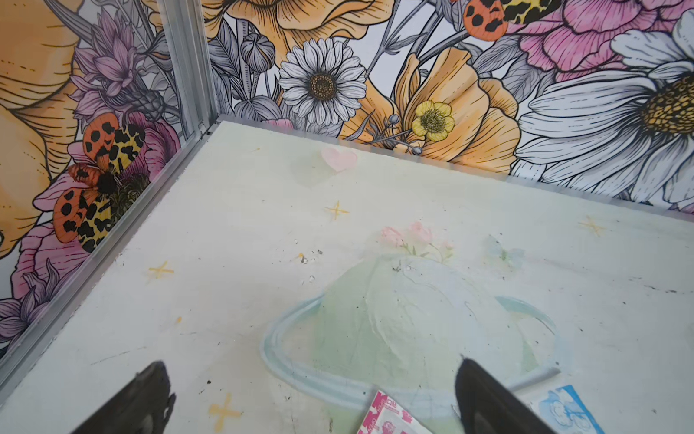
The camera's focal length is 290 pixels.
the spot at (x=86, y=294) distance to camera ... 238 millimeters
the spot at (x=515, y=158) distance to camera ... 469 millimeters
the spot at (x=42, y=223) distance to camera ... 245 millimeters
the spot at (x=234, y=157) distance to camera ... 388 millimeters
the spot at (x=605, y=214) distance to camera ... 433 millimeters
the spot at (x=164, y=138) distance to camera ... 401 millimeters
